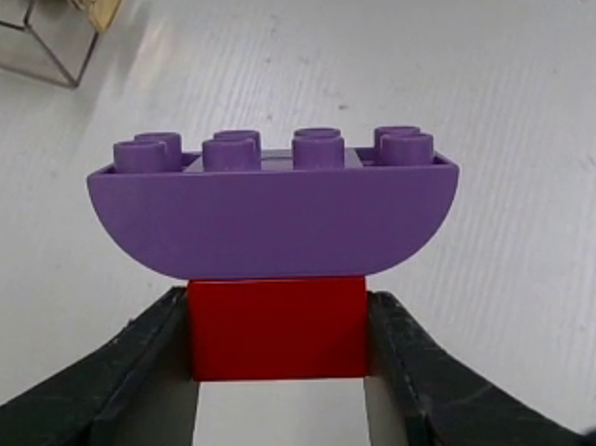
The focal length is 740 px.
**What's the distance to the spot at (515, 99) from the camera position?**
about 35.3 cm

**Where in the image do you see a red brick, and how far from the camera (in centimetres)?**
(279, 339), 13.4 cm

**Which is farther out, the spot at (430, 206) or the spot at (337, 102)?**
the spot at (337, 102)

**Is a purple brick visible? Return a boolean.**
true

